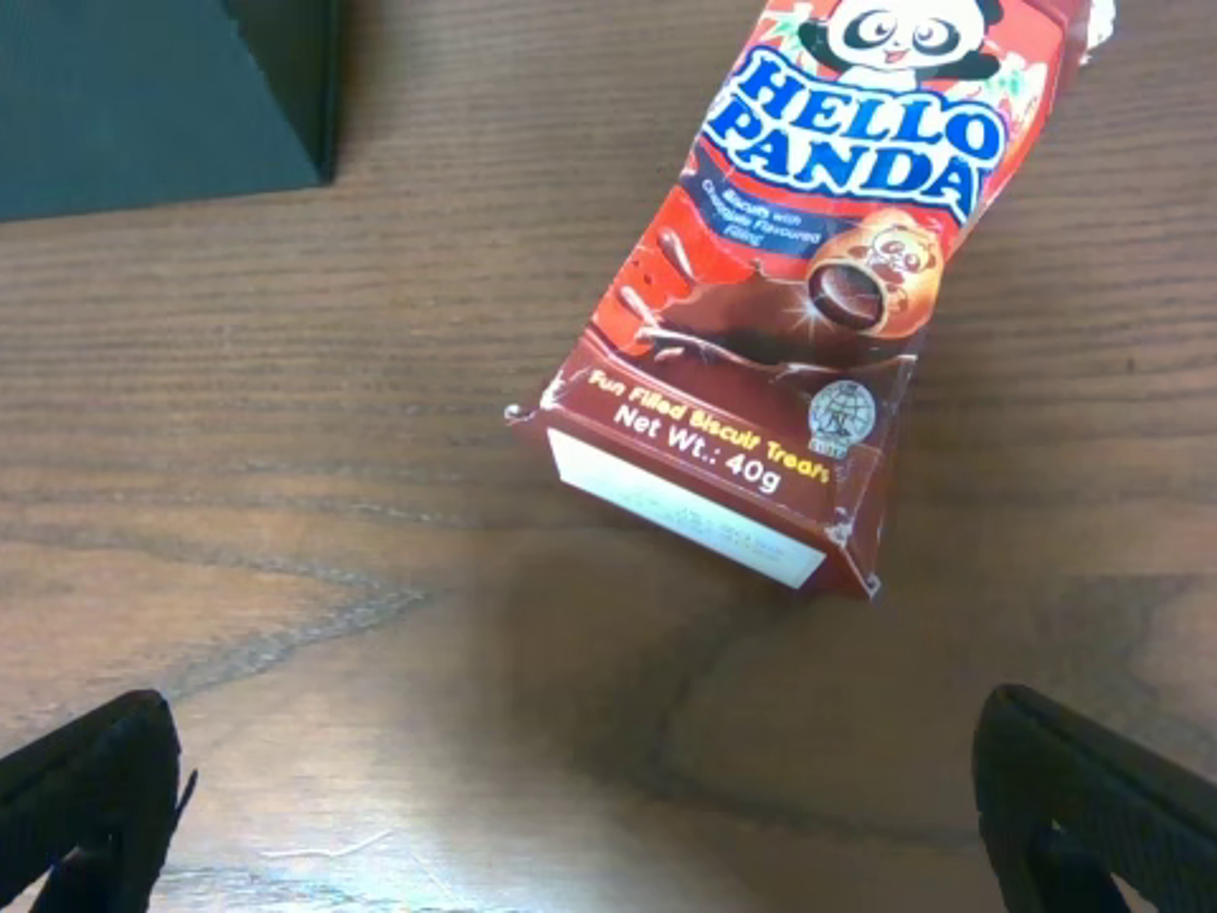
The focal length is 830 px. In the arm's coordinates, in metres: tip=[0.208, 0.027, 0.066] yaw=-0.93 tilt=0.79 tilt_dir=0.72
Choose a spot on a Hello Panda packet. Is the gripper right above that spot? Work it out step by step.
Hello Panda packet: at (716, 409)
Where the gripper would land: (594, 757)
Offset right in the picture ≈ 0.023 m
Offset up in the picture ≈ 0.056 m
Picture right, in the arm's axes = (cos(yaw), sin(yaw)) = (cos(-0.93), sin(-0.93)) = (0.598, -0.802)
Picture up, in the arm's axes = (-sin(yaw), cos(yaw)) = (0.802, 0.598)
Move = offset right × picture right + offset up × picture up = 0.023 × (0.598, -0.802) + 0.056 × (0.802, 0.598) = (0.059, 0.015) m
Goal = tip + move = (0.208, 0.027) + (0.059, 0.015) = (0.267, 0.042) m
Distance to move = √(0.059² + 0.015²) = 0.061 m
Lined up (within 0.02 m)? 0.061 ≥ 0.02, so no
